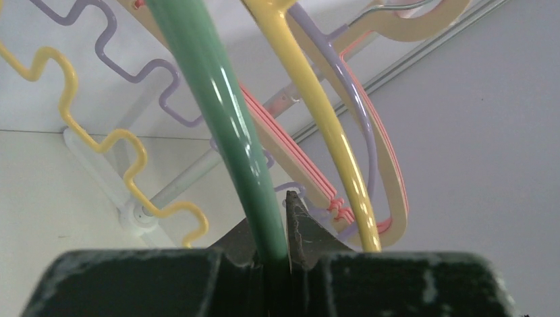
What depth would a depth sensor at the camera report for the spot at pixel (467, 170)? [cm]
72.5
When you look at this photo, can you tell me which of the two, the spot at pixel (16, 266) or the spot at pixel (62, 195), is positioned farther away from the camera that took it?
spot at pixel (62, 195)
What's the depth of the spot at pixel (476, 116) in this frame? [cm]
71.6
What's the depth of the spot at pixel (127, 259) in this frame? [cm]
3.4
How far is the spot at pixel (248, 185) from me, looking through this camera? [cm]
6.7
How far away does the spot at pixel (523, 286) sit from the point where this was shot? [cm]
66.4
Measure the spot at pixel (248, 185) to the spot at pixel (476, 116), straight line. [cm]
82.7
